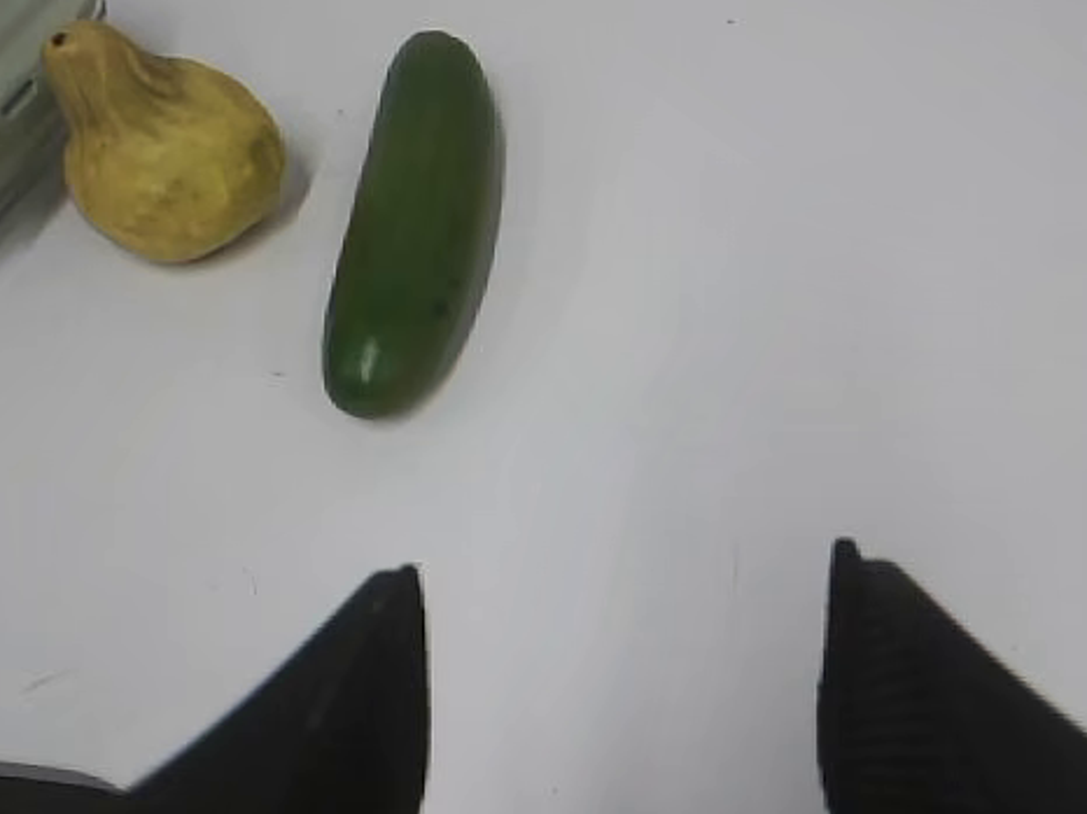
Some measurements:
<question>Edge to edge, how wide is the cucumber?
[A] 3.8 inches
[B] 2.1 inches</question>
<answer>B</answer>
